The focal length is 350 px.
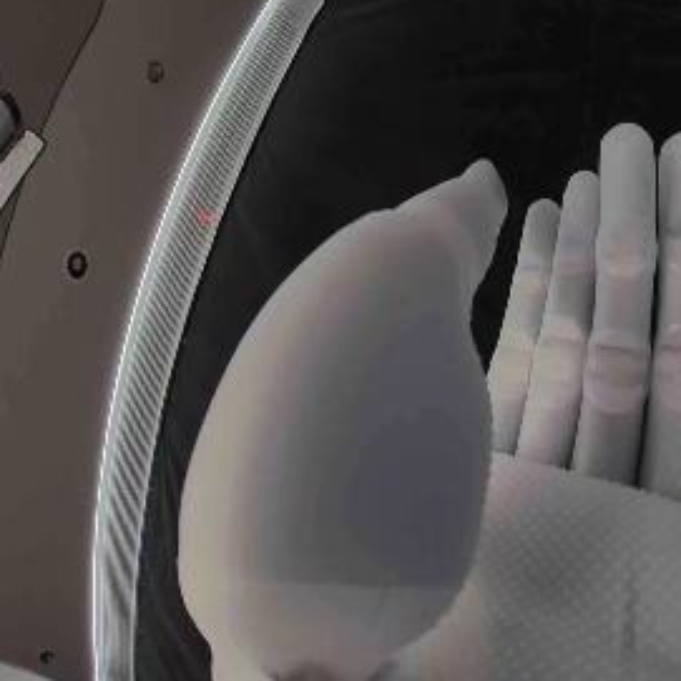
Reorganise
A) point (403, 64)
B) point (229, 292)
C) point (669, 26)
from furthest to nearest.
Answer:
1. point (229, 292)
2. point (403, 64)
3. point (669, 26)

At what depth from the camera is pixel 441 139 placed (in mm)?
770

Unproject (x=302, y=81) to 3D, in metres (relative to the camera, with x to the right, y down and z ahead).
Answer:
(-0.195, -0.813, 1.228)

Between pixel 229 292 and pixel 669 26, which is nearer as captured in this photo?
pixel 669 26

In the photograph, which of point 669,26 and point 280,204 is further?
point 280,204

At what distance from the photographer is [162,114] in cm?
111.8

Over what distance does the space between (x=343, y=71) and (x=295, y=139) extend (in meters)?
0.262

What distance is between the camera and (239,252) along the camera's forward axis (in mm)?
1239

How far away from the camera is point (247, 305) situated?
1.146m

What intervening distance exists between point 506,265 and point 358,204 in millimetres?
440

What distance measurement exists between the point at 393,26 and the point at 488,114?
54.8 cm

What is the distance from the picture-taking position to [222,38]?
112.5 cm

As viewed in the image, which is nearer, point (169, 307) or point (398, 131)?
point (398, 131)

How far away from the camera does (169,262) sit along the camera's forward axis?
1345mm

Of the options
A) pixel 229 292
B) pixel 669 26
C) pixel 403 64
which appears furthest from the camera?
pixel 229 292

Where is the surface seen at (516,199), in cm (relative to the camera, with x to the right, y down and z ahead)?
(36.3, -23.7, 62.2)

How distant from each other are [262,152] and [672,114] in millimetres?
1365

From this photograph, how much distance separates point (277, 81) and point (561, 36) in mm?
1158

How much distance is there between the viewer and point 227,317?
121.6 centimetres

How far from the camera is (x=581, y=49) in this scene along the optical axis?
0.548 m

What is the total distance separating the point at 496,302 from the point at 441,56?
63.5 cm

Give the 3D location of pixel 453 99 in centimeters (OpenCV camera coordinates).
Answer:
(27.5, -50.9, 76.5)

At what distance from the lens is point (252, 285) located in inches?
45.09
